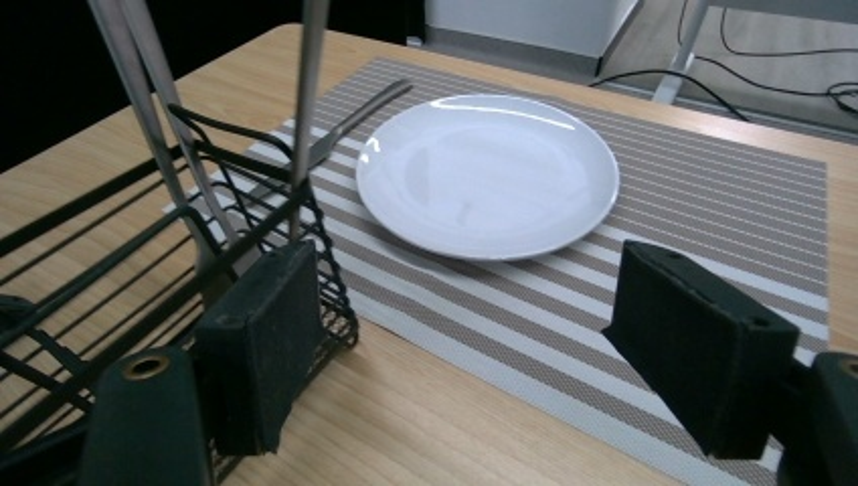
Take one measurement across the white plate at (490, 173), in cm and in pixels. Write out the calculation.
True size ~ 19.8 cm
Opposite edges: (357, 177), (618, 177)
Apparent size = 618 - 357 = 261 px
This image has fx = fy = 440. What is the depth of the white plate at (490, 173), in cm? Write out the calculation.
Distance = focal length * true size / apparent size = 440 * 19.8 / 261 = 33.4 cm
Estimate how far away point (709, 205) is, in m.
0.326
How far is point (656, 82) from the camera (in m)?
1.648
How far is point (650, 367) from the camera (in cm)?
8.8
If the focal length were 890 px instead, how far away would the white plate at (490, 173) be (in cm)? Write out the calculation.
Distance = focal length * true size / apparent size = 890 * 19.8 / 261 = 67.5 cm
